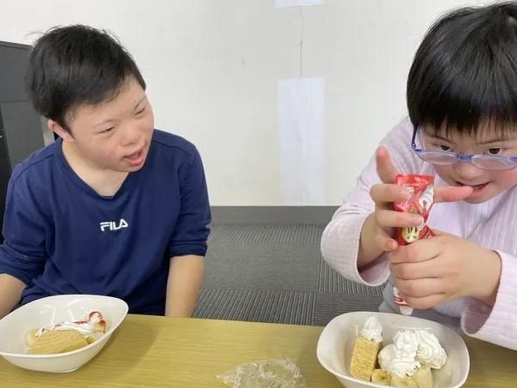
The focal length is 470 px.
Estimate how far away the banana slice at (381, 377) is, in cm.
58.8
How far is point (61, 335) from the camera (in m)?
0.709
